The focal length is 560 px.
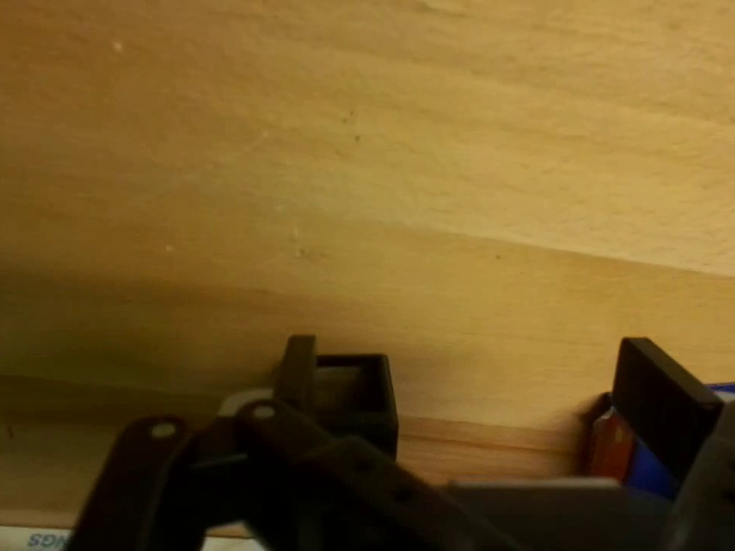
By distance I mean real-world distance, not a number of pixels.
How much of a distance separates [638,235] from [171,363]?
0.203 m

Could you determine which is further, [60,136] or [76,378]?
[76,378]

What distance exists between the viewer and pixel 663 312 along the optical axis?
0.249m

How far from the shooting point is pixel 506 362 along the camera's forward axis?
25.7 centimetres

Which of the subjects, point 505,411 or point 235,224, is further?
point 505,411

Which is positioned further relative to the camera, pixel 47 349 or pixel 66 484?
pixel 66 484

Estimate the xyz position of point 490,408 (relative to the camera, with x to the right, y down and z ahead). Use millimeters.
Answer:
(59, 64, 271)

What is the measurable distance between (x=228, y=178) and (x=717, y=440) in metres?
0.166

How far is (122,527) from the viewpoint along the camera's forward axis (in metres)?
0.083

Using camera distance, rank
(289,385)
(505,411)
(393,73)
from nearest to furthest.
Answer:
(289,385) < (393,73) < (505,411)

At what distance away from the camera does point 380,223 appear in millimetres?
217

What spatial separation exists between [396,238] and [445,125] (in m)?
0.047

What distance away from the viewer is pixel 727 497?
84 millimetres

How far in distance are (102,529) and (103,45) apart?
15.4 centimetres

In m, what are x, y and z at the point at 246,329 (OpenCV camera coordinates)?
(-0.052, 0.023, 0.238)

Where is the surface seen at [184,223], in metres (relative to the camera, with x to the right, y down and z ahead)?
(-0.069, -0.020, 0.212)

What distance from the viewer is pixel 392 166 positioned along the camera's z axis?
206mm

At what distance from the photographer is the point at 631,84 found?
0.197 metres

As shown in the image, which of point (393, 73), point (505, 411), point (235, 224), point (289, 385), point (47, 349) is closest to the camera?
point (289, 385)

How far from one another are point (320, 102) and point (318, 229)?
0.048 metres

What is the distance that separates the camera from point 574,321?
24.8 centimetres

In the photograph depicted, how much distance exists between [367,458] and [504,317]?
0.535 feet

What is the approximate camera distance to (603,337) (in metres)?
0.254
